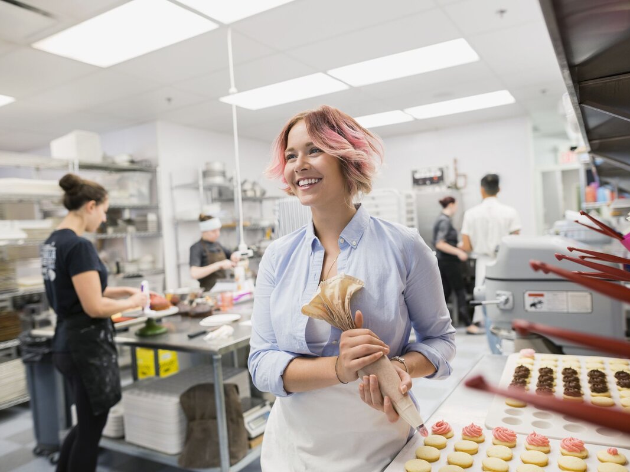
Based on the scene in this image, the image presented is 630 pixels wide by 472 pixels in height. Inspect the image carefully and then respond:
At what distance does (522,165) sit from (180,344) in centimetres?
600

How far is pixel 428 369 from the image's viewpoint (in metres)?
1.12

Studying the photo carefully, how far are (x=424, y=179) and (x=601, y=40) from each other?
7.12 m

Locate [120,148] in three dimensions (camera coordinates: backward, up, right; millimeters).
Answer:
(-6330, 1194, -2670)

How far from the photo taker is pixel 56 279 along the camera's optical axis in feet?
7.54

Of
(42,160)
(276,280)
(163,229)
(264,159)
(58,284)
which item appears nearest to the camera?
(276,280)

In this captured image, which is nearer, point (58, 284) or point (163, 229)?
point (58, 284)

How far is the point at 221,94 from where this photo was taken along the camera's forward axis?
487 centimetres

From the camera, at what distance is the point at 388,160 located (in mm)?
7940

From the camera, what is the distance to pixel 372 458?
3.60ft

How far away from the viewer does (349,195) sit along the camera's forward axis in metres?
1.23

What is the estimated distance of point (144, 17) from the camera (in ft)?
10.1

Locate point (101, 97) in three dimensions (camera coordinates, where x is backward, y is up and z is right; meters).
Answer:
(-4.71, 1.42, -2.17)

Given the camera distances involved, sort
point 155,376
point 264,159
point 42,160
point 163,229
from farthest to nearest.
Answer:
point 264,159, point 163,229, point 42,160, point 155,376

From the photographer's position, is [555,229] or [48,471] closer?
[48,471]

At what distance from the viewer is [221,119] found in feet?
19.7

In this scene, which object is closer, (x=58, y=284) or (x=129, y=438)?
(x=58, y=284)

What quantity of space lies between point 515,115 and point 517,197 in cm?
122

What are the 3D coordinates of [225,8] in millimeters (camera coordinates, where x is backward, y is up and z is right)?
(-3008, 1487, -582)

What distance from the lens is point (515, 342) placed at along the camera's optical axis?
6.24 feet

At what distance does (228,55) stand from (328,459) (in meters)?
3.45

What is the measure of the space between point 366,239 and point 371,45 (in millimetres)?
3004

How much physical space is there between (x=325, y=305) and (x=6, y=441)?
3.69 m
